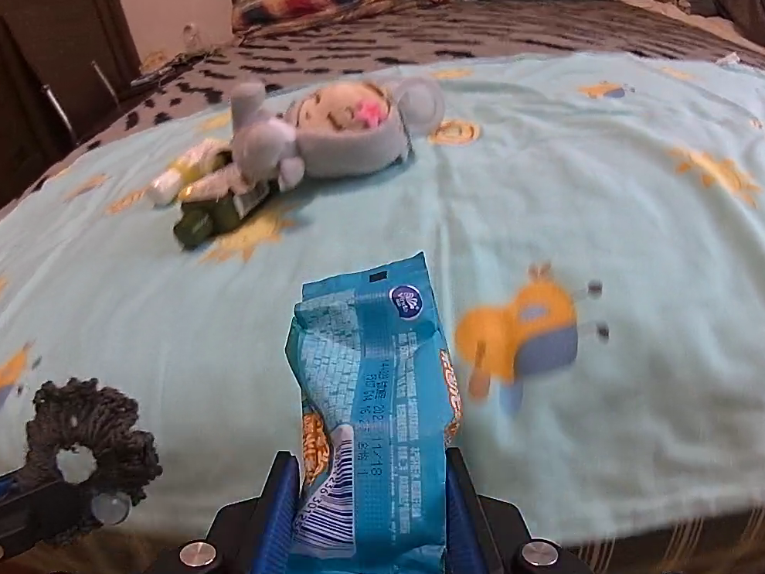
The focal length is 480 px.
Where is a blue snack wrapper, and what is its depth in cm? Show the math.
Position in the image: (365, 345)
Edge pixels: (303, 430), (455, 431)
Span in the image = √((455 − 303)² + (431 − 430)²) = 152 px
True span ≈ 3.9 cm
Depth = focal length × true span / span in the image = 480 × 3.9 / 152 = 12.3 cm
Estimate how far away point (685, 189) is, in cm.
20.1
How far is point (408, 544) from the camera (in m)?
0.100
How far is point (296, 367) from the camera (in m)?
0.134
